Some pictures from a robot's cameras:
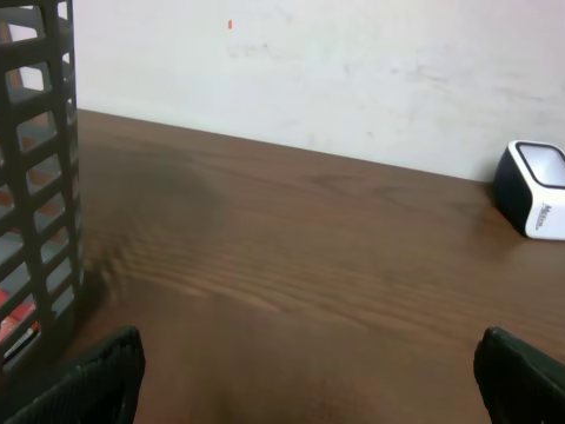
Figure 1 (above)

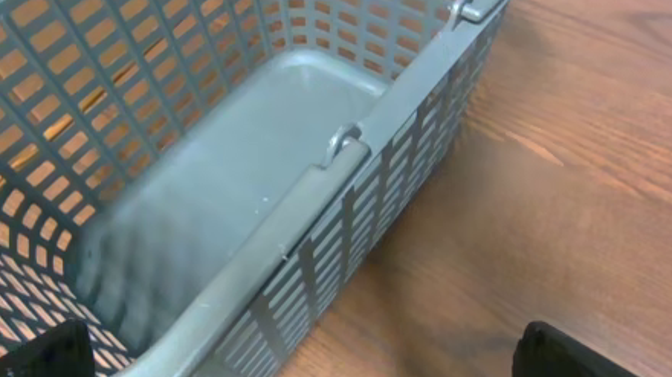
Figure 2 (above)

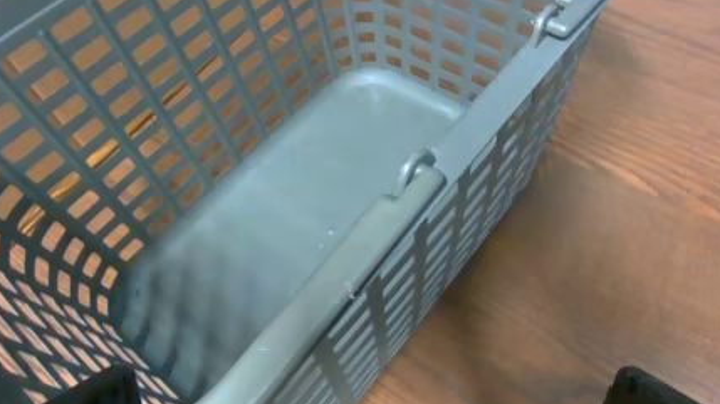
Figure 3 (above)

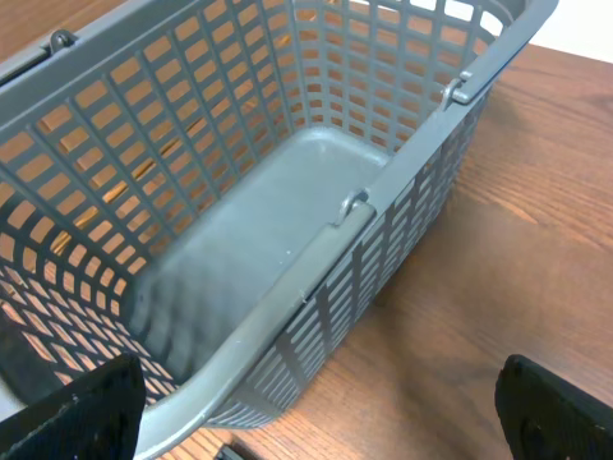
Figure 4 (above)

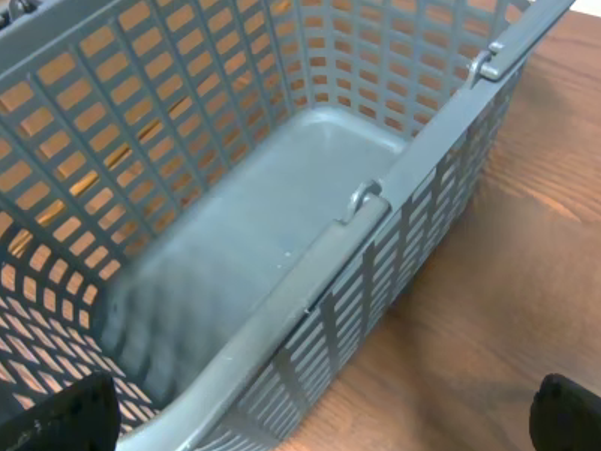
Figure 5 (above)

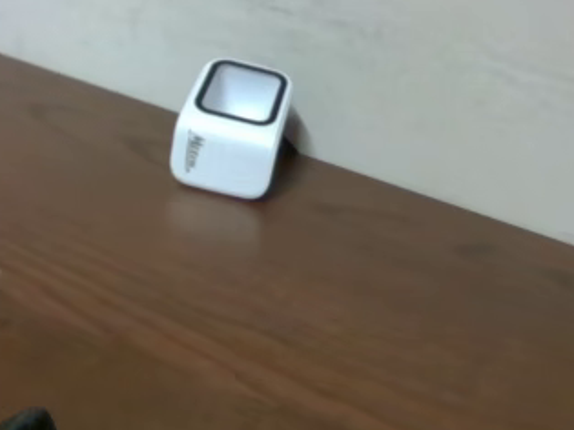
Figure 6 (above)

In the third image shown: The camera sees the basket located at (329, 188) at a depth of fifty centimetres.
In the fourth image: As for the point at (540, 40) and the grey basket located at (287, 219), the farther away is the point at (540, 40).
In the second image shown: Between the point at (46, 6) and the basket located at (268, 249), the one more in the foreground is the basket located at (268, 249).
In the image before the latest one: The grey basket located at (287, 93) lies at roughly fifty-four centimetres from the camera.
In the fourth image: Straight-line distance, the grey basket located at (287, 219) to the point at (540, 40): fifty-three centimetres.
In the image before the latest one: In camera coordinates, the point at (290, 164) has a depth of fifty-four centimetres.
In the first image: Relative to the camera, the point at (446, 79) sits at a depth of fifty-three centimetres.
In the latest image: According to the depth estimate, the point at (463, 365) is thirty-eight centimetres from the camera.
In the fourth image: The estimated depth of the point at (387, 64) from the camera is forty-four centimetres.
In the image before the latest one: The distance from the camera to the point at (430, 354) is forty-three centimetres.
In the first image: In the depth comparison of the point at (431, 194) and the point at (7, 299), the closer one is the point at (7, 299).
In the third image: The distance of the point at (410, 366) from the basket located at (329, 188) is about seventeen centimetres.
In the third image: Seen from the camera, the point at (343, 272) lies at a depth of eighteen centimetres.
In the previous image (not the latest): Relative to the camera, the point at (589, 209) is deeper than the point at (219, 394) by thirty-three centimetres.
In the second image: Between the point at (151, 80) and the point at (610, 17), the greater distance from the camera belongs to the point at (610, 17).
